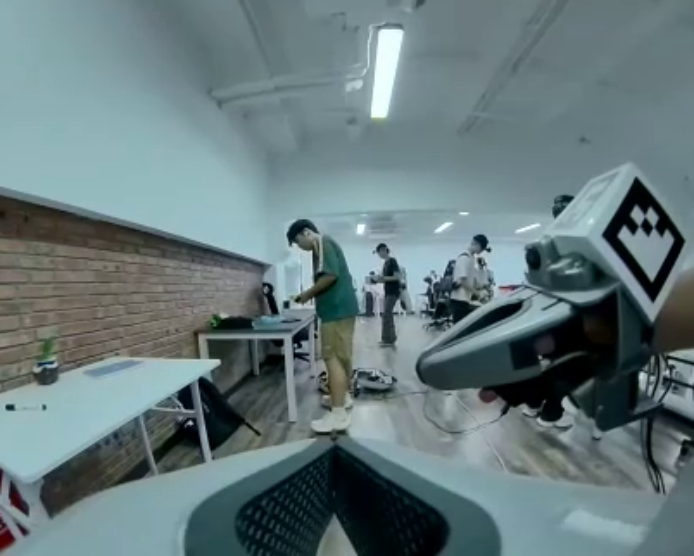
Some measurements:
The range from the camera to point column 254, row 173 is 120.7in.
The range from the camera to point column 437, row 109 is 120.7in.
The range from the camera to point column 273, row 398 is 90.1in.
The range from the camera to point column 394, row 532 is 2.5in.
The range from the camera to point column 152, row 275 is 56.5in.
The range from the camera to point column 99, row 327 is 38.4in.
